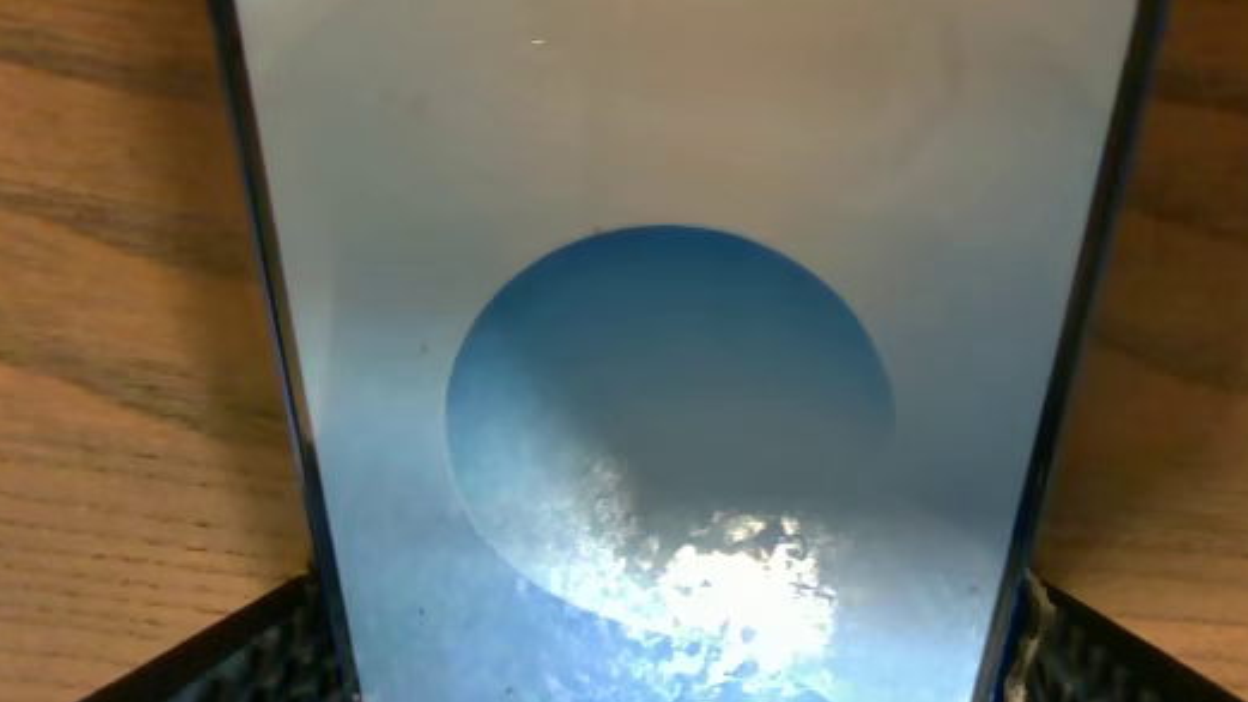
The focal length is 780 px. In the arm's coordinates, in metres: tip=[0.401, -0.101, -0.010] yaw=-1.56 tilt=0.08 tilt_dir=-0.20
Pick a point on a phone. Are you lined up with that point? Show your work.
Phone: at (683, 164)
Spot straight below the gripper: (664, 623)
Error right in the picture ~ 0.002 m
Error up in the picture ~ 0.056 m
Picture right, in the arm's axes = (cos(yaw), sin(yaw)) = (cos(-1.56), sin(-1.56)) = (0.011, -1.000)
Picture up, in the arm's axes = (-sin(yaw), cos(yaw)) = (1.000, 0.011)
Move = error right * picture right + error up * picture up = 0.002 * (0.011, -1.000) + 0.056 * (1.000, 0.011) = (0.056, -0.001) m
New position = tip + move = (0.401, -0.101) + (0.056, -0.001) = (0.457, -0.102) m
Distance to move = sqrt(0.056**2 + (-0.001)**2) = 0.056 m
Lined up (within 0.02 m)? 0.056 >= 0.02, so no
